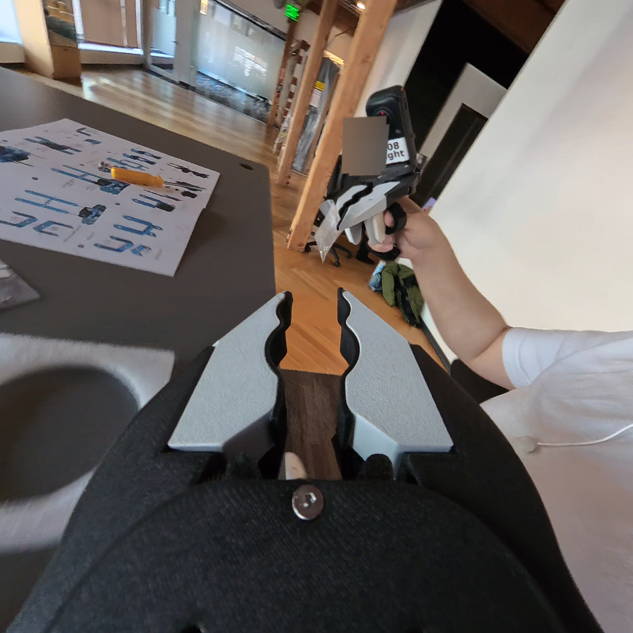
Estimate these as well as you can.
distant one of the spot at pixel (x=200, y=576), the spot at pixel (x=438, y=453) ... The spot at pixel (x=438, y=453).
distant one of the spot at pixel (x=430, y=360), the spot at pixel (x=394, y=208) ... The spot at pixel (x=394, y=208).
the spot at pixel (x=300, y=543) camera depth ... 4 centimeters.
